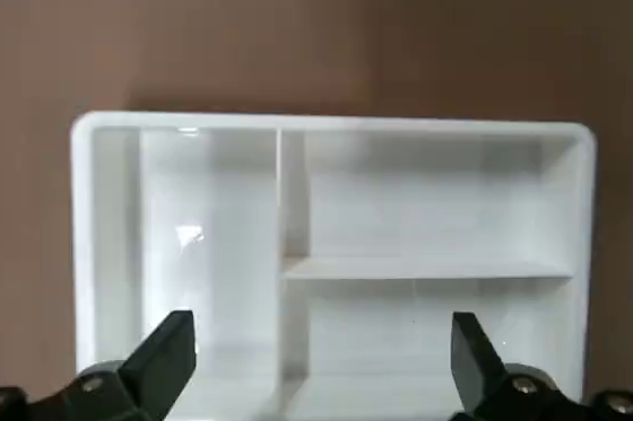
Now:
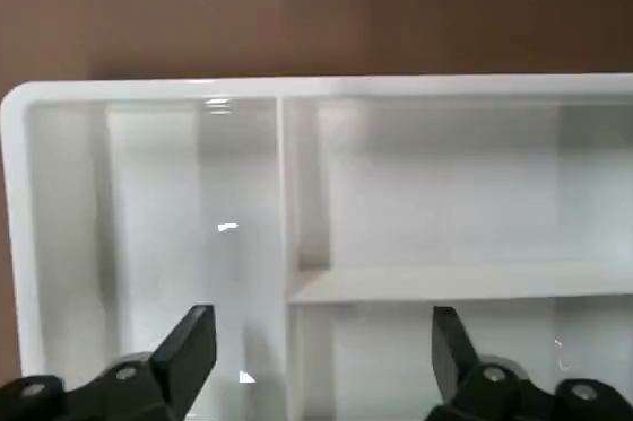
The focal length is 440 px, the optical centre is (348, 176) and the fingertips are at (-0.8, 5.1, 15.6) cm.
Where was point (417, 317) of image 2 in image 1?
[378, 293]
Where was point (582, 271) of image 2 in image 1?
[494, 259]
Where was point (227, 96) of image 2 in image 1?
[239, 126]
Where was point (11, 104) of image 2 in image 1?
[84, 127]
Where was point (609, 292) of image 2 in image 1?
[514, 275]
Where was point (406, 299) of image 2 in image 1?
[372, 278]
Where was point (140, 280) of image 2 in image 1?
[160, 262]
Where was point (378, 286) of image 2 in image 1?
[347, 268]
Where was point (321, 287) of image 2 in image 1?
[303, 269]
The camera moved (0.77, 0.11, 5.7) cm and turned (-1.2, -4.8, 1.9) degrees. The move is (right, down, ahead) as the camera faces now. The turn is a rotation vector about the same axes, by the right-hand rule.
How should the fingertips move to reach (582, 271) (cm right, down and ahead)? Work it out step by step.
Same point in image 1: (494, 259)
Lens distortion: small
With the camera's turn undone = (494, 259) rotated by (1.2, 4.8, -1.9) degrees = (538, 246)
Shift in x = 538 - 582 = -44 px
Pixels from centre = 538 - 348 = 190 px
Depth = (focal length * move right - pixels from centre * move ahead) / shift = (440 * 0.77 - 190 * 5.7) / (-44) = (338.8 - 1083) / (-44) = -744.2 / (-44) = 16.9 cm
Right of the camera = (x - centre x) * depth / focal length = (582 - 348) * 16.9 / 440 = 9.0 cm
Down from the camera = (y - centre y) * depth / focal length = (271 - 176) * 16.9 / 440 = 3.6 cm
Offset = (right, down, depth) - fingertips = (9.0, 3.6, 16.9) - (-0.8, 5.1, 15.6) = (9.8, -1.5, 1.3) cm
Between the fingers? no
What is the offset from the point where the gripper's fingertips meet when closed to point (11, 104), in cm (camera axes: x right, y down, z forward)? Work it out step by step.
Same point in image 1: (84, 127)
Lens distortion: small
With the camera's turn undone = (84, 127) rotated by (1.2, 4.8, -1.9) degrees = (130, 128)
Shift in x = 130 - 11 = 119 px
Pixels from centre = 130 - 348 = -218 px
Depth = (focal length * move right - pixels from centre * move ahead) / shift = (440 * 0.77 - (-218) * 5.7) / 119 = (338.8 - (-1242.6)) / 119 = 1581.4 / 119 = 13.3 cm
Right of the camera = (x - centre x) * depth / focal length = (11 - 348) * 13.3 / 440 = -10.2 cm
Down from the camera = (y - centre y) * depth / focal length = (104 - 176) * 13.3 / 440 = -2.2 cm
Offset = (right, down, depth) - fingertips = (-10.2, -2.2, 13.3) - (-0.8, 5.1, 15.6) = (-9.4, -7.3, -2.3) cm
Between the fingers? no
